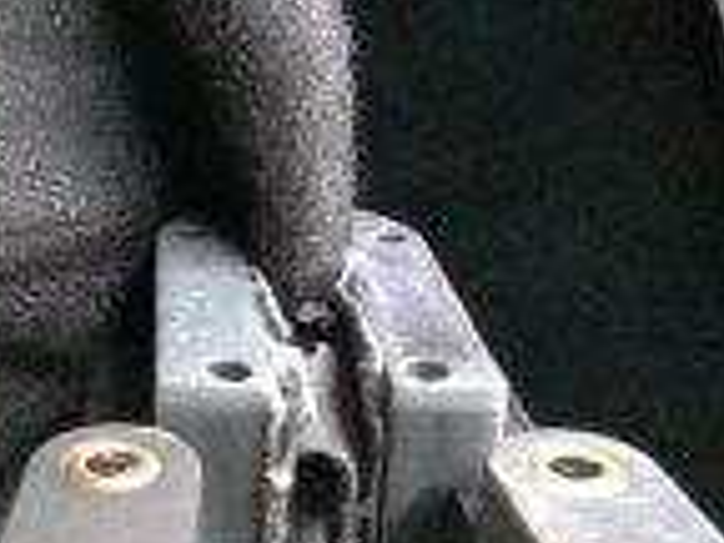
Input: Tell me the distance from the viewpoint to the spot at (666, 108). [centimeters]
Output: Roughly 112.0 cm.
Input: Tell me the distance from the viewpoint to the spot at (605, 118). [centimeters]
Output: Roughly 113.5 cm.
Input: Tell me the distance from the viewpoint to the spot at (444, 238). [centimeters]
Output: Roughly 119.7 cm.
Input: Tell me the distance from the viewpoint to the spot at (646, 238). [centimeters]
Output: Roughly 115.8 cm.
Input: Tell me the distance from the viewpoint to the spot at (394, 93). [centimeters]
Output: Roughly 116.8 cm.
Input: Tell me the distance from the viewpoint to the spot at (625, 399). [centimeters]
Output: Roughly 120.4 cm.
